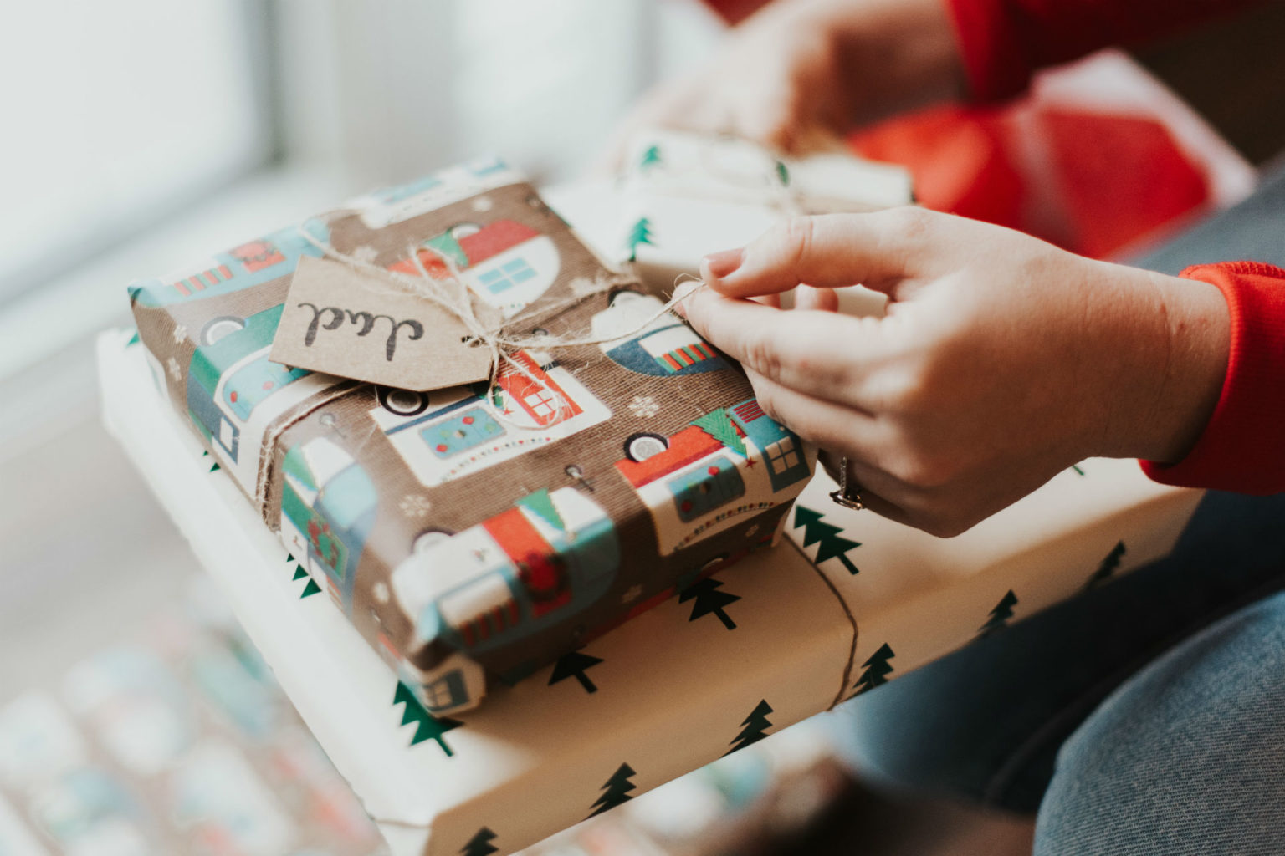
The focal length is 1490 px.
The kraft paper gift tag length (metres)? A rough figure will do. 0.07
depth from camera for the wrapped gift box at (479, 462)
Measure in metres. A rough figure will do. 0.45
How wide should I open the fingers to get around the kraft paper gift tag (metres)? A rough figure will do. 0.03
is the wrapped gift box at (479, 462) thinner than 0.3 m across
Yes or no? yes
